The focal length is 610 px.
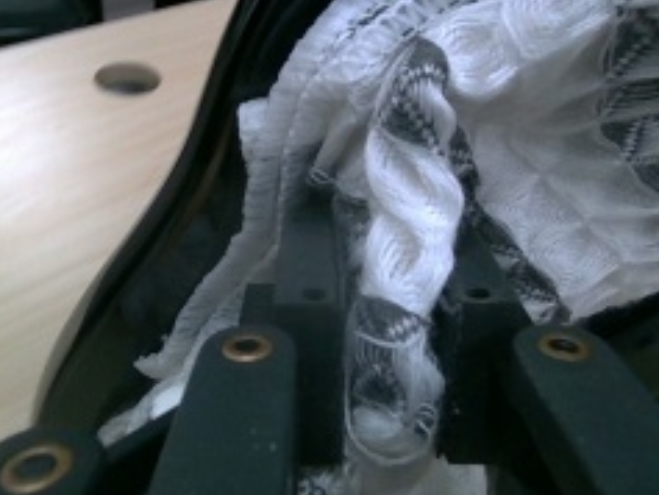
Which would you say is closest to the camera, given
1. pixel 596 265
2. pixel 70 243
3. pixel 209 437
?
pixel 209 437

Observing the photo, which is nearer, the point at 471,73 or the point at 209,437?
the point at 209,437

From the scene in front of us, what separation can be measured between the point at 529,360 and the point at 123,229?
1.024 feet

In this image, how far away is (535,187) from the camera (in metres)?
0.10

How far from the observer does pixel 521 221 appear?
99 millimetres

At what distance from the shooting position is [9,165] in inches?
14.41

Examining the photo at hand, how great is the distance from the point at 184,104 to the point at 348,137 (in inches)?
15.12

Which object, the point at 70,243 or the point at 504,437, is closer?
the point at 504,437

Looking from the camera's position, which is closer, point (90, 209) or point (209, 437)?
point (209, 437)

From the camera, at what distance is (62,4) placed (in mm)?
988

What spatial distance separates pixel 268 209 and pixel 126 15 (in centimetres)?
176.5

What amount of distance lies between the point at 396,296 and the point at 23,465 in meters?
0.05

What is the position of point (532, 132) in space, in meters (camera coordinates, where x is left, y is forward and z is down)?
(-0.031, 0.093, -0.018)

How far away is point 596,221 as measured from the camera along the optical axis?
0.10 m

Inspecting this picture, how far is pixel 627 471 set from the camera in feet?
0.17

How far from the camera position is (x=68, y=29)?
985 millimetres

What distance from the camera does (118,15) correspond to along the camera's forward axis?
1635 millimetres

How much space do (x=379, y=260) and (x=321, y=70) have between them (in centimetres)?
3.0

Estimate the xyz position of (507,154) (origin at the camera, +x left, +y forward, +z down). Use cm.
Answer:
(-2.8, 9.5, -1.5)

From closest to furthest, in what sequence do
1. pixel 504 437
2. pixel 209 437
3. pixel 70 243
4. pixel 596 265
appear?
pixel 209 437
pixel 504 437
pixel 596 265
pixel 70 243

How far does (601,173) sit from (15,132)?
0.39 metres

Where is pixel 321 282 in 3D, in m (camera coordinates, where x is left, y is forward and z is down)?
(0.001, 0.080, 0.004)

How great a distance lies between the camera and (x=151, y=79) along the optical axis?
1.521 feet
